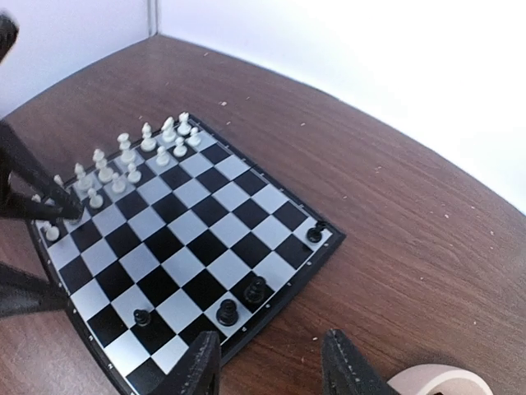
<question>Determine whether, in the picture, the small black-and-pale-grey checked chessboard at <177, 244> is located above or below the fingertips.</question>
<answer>In the picture, the small black-and-pale-grey checked chessboard at <177, 244> is above the fingertips.</answer>
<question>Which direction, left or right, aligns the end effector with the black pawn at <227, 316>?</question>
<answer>Left, as far as I can tell.</answer>
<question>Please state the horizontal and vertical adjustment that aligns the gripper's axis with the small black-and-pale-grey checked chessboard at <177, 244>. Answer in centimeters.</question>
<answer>Move 9.1 centimeters to the left and 6.6 centimeters down.</answer>
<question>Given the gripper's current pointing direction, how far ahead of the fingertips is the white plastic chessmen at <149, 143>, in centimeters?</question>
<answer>27.2 centimeters or so.</answer>
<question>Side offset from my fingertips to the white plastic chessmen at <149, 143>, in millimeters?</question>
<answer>Maybe 156 millimeters to the left.</answer>
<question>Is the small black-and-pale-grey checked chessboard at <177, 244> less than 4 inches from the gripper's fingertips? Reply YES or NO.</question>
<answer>NO</answer>
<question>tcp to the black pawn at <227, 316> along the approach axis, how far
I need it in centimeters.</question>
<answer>9.9 centimeters ahead.</answer>
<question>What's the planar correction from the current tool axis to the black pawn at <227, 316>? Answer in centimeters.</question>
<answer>The sideways and vertical offset from the gripper's axis to the black pawn at <227, 316> is 3.6 centimeters to the left and 9.6 centimeters down.</answer>
